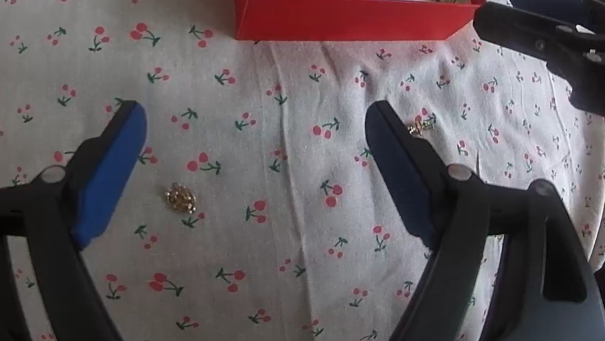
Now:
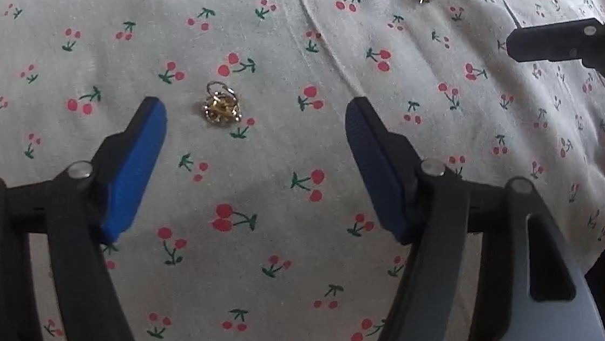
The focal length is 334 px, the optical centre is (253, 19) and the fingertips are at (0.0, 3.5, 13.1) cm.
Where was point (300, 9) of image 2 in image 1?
[277, 127]
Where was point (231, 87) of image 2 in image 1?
[194, 183]
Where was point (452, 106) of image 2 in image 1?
[377, 248]
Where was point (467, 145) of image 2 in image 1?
[376, 282]
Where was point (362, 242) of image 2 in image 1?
[258, 328]
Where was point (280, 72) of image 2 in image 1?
[239, 181]
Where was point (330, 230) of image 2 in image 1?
[235, 313]
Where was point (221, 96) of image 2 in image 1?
[182, 191]
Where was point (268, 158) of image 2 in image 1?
[205, 250]
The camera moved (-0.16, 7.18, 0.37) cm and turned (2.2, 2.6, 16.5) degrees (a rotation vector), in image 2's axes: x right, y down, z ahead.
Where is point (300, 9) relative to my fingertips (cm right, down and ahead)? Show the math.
Match in image 1: (277, 127)
Lens distortion: small
Without the rotation = (277, 127) rotated by (-2.2, -2.6, -16.5) degrees = (294, 131)
Parallax in y = 131 - 9 = 122 px
Pixels from centre = 131 - 19 = 112 px
Depth = (focal length * move down - pixels from centre * move ahead) / parallax = (334 * 7.18 - 112 * 0.37) / 122 = (2398.12 - 41.44) / 122 = 2356.68 / 122 = 19.3 cm
Right of the camera = (x - centre x) * depth / focal length = (300 - 253) * 19.3 / 334 = 2.7 cm
Down from the camera = (y - centre y) * depth / focal length = (9 - 19) * 19.3 / 334 = -0.6 cm
Offset = (right, down, depth) - fingertips = (2.7, -0.6, 19.3) - (0.0, 3.5, 13.1) = (2.7, -4.1, 6.2) cm
Between the fingers? no
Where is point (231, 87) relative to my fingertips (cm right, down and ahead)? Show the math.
Match in image 1: (194, 183)
Lens distortion: too large to triangulate
Depth: about 15.8 cm
Right of the camera = (x - centre x) * depth / focal length = (231 - 253) * 15.8 / 334 = -1.0 cm
Down from the camera = (y - centre y) * depth / focal length = (87 - 19) * 15.8 / 334 = 3.2 cm
Offset = (right, down, depth) - fingertips = (-1.0, 3.2, 15.8) - (0.0, 3.5, 13.1) = (-1.0, -0.3, 2.7) cm
Between the fingers? no
